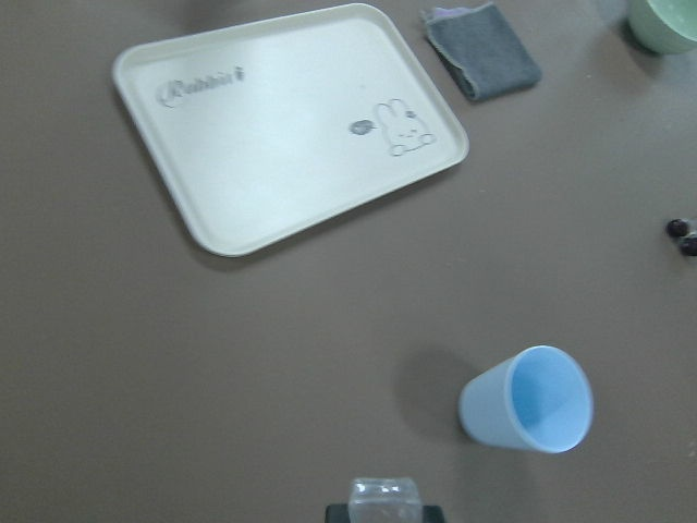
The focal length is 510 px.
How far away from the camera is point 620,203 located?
53.1cm

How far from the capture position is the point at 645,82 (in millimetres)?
660

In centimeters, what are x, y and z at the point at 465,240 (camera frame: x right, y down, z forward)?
(9.9, -2.1, 43.2)

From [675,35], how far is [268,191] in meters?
0.59

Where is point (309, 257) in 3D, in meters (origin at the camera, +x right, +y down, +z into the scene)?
(-0.029, -0.005, 0.370)

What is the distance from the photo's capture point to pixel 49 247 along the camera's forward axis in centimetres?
30.7

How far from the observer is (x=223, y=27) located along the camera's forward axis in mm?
432

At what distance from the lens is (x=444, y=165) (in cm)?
45.6

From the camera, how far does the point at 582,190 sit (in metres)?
0.52

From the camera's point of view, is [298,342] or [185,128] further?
[185,128]

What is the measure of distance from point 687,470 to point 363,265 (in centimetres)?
32.0

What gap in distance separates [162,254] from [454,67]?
35.4cm

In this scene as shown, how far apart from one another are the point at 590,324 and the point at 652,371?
0.07 meters

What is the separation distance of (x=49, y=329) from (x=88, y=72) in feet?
0.63

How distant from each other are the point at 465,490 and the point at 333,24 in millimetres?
414

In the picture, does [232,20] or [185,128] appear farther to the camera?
[232,20]

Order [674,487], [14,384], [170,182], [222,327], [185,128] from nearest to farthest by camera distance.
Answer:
[14,384]
[222,327]
[170,182]
[185,128]
[674,487]

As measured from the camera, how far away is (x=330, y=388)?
1.094ft

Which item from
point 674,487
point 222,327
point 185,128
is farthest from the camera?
point 674,487

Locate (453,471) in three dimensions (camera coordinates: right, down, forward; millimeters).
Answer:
(70, 139, 341)

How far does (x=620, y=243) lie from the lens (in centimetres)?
50.3

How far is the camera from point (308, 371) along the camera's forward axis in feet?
1.09

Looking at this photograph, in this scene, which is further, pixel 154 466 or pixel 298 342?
pixel 298 342
